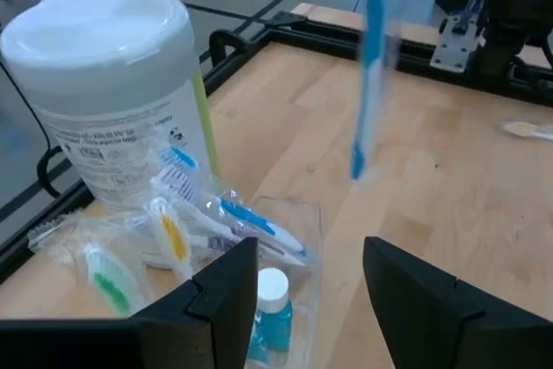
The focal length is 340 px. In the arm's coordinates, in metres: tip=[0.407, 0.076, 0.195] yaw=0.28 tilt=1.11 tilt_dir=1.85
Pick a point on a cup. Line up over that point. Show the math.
Cup: pixel (301, 223)
Where the gripper would land: below the image
Gap right in the image ≈ 0.014 m
Gap up in the image ≈ 0.157 m
Image right, in the arm's axes = (cos(yaw), sin(yaw)) = (cos(0.28), sin(0.28)) = (0.961, 0.276)
Image up, in the arm's axes = (-sin(yaw), cos(yaw)) = (-0.276, 0.961)
Move = gap right * image right + gap up * image up = 0.014 * (0.961, 0.276) + 0.157 * (-0.276, 0.961) = (-0.030, 0.155) m
Target = tip + move = (0.407, 0.076) + (-0.030, 0.155) = (0.377, 0.231) m
Length of the move = sqrt((-0.030)^2 + 0.155^2) = 0.158 m
Already lined up (within 0.02 m)? 0.158 >= 0.02, so no
